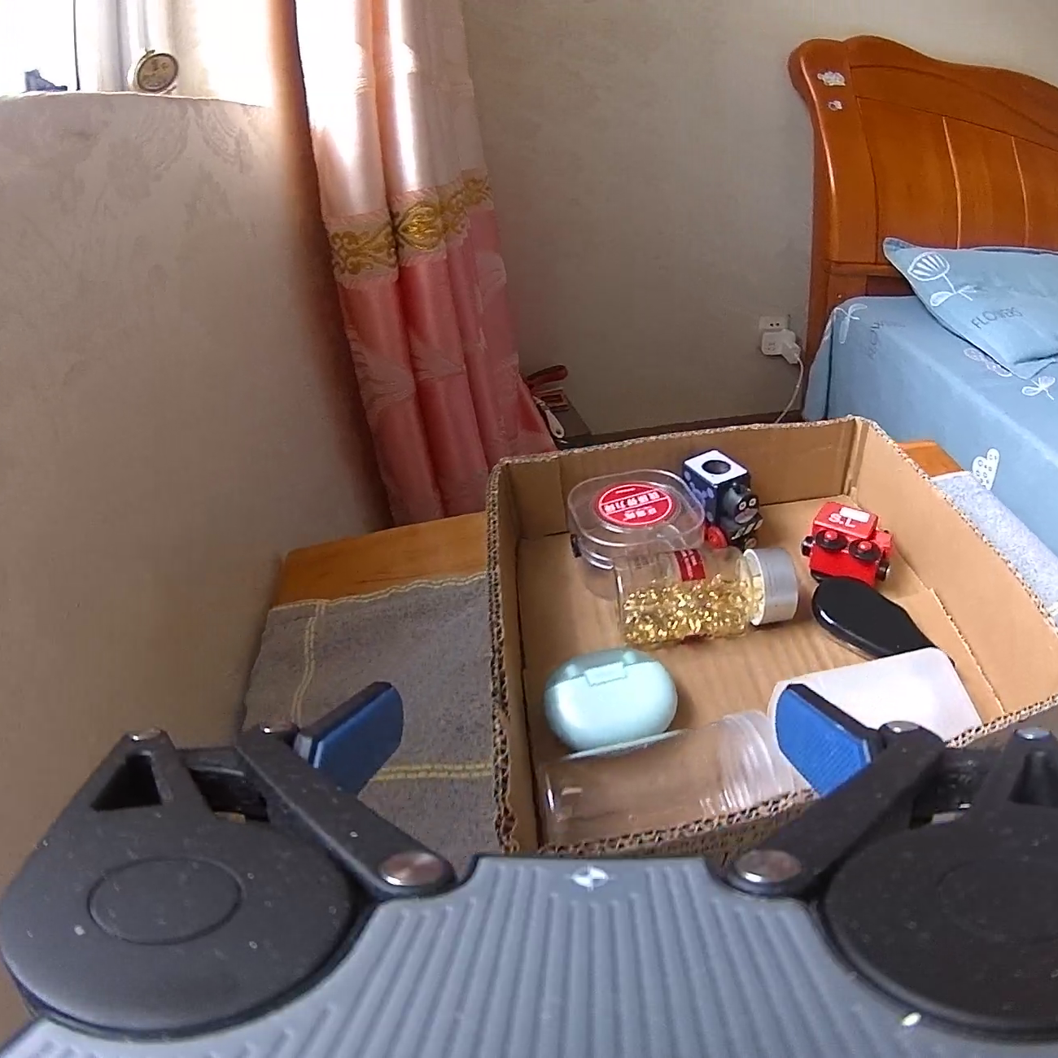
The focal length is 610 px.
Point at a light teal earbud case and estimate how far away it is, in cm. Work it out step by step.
Pixel: (609, 707)
Endpoints: (544, 711), (675, 685)
Apparent span = sqrt((675 - 544)**2 + (711 - 685)**2) = 134 px
Physical span ~ 5.9 cm
Depth = focal length * physical span / apparent span = 610 * 5.9 / 134 = 26.9 cm
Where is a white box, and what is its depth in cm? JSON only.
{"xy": [882, 701], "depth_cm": 22.6}
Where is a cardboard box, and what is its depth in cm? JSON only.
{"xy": [1004, 619], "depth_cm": 25.3}
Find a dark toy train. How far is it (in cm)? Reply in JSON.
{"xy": [723, 487], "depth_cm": 34.6}
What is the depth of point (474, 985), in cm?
4.3
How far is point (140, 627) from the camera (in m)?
0.229
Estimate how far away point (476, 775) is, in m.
0.274
